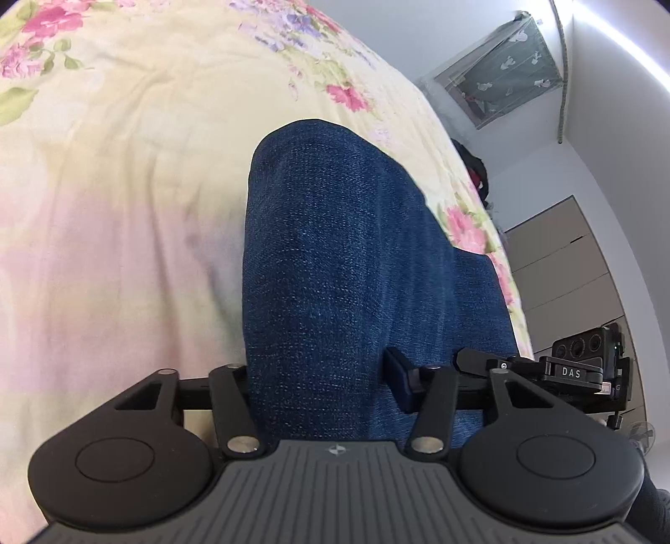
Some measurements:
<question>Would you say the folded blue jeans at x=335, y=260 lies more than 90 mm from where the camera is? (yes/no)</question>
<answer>Yes.</answer>
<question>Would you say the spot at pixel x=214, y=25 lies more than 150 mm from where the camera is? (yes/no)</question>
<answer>Yes.</answer>
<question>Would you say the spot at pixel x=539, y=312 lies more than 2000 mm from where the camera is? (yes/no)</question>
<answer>Yes.</answer>
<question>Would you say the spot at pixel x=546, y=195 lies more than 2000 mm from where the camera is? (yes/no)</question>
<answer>Yes.</answer>
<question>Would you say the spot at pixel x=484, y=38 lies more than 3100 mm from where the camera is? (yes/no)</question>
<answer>No.</answer>
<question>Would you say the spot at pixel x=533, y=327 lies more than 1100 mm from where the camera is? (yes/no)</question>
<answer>Yes.</answer>
